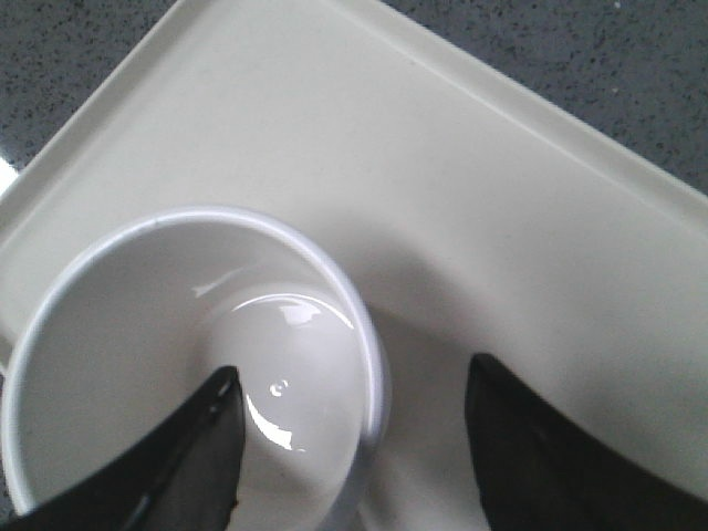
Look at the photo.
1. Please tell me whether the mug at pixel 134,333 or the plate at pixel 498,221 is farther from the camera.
plate
